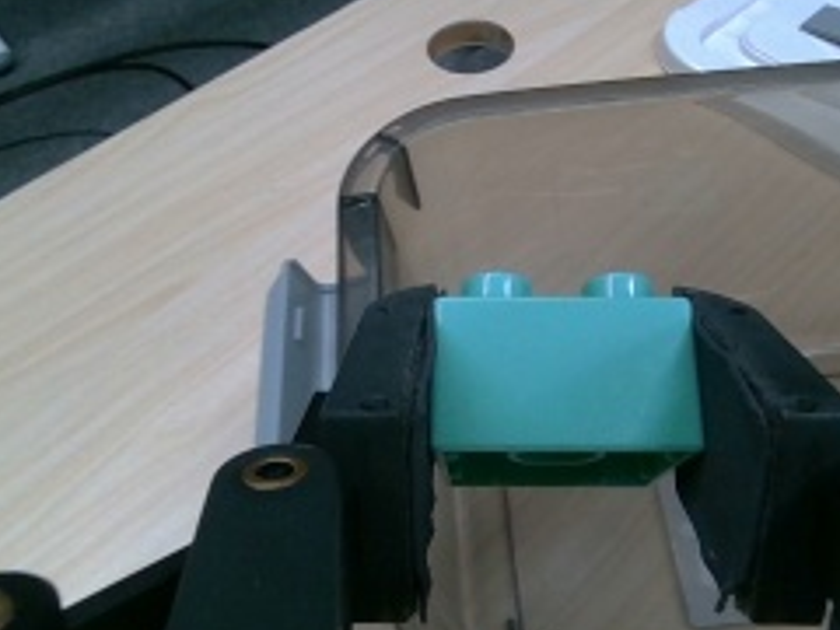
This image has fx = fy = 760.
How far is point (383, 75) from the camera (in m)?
0.42
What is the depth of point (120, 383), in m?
0.31
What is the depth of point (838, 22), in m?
0.42
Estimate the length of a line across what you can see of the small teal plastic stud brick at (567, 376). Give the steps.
True size ≈ 2.6 cm
Edge pixels: (567, 299), (567, 484)
Apparent size = 484 - 299 = 185 px
